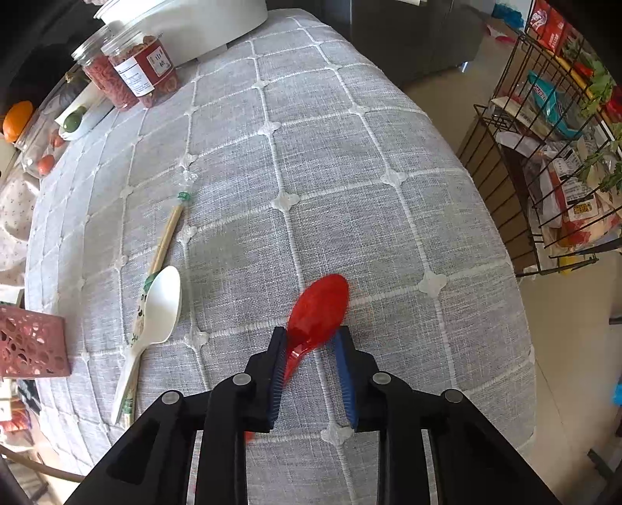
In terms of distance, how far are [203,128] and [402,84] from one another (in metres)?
0.607

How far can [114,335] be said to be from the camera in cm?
13.8

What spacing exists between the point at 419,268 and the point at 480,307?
4.7 centimetres

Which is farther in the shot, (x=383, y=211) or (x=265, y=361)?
(x=383, y=211)

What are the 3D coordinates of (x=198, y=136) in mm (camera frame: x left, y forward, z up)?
(98, 165, 118)

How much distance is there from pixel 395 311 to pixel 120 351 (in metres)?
0.199

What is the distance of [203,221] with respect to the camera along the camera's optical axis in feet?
0.485

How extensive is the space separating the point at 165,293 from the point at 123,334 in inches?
2.61

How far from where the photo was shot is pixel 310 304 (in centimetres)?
11.6

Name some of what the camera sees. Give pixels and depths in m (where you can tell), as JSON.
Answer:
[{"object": "red spoon", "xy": [319, 307], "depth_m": 0.115}, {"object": "jar labels", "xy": [150, 68]}]

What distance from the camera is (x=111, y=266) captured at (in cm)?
15.0

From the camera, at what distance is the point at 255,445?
0.115m

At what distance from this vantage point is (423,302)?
12.2 centimetres

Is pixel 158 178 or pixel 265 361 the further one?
pixel 158 178

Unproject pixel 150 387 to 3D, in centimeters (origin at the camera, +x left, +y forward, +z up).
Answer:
(11.6, 12.8, -8.2)

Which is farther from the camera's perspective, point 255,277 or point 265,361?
point 255,277

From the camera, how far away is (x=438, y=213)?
0.429ft

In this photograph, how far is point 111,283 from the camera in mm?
147
